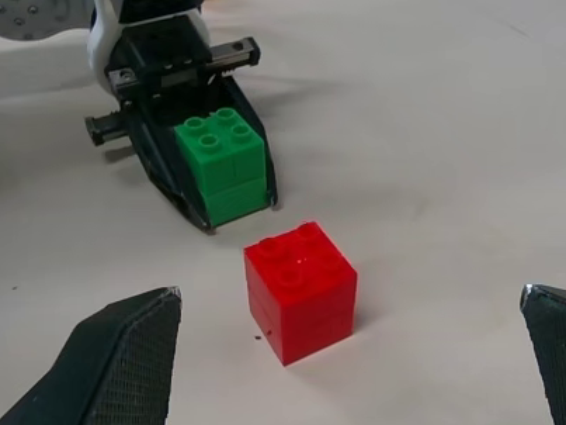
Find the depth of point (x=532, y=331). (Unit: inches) Around 3.8 in.
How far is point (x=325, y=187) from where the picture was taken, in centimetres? Around 27.0 cm.
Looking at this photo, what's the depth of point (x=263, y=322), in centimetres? Around 20.4 cm.
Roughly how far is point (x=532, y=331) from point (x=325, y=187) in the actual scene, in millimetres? Around 179 mm.
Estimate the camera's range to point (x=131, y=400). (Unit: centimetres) Around 7.4 cm.
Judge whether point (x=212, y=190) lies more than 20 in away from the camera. No.
